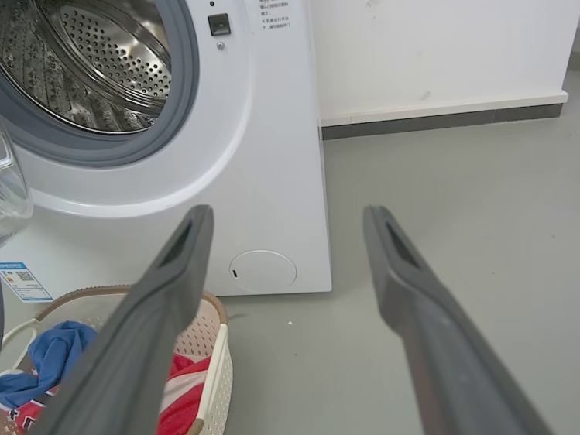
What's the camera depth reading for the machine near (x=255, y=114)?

Roughly 46 cm.

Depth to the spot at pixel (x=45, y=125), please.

It's about 55 cm away.

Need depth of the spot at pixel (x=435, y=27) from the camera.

Roughly 93 cm.

